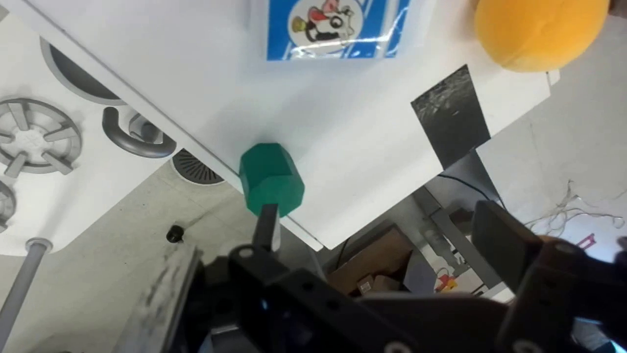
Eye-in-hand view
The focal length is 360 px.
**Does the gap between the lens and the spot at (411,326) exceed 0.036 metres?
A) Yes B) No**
A) Yes

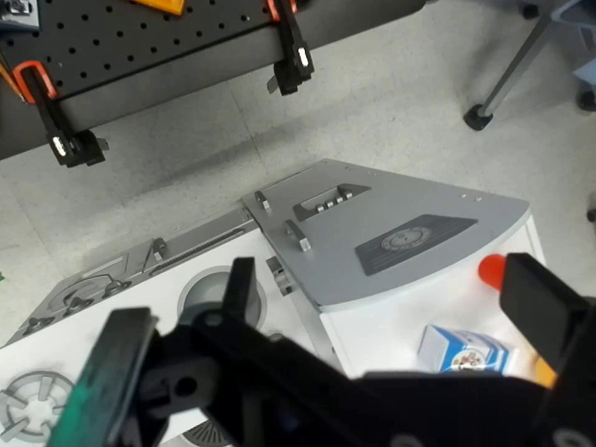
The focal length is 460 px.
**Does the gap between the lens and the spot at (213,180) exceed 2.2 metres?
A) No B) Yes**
A) No

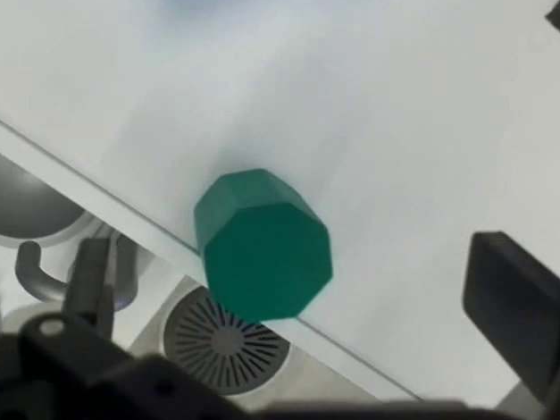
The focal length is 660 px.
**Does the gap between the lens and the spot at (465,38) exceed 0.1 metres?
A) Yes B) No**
A) Yes

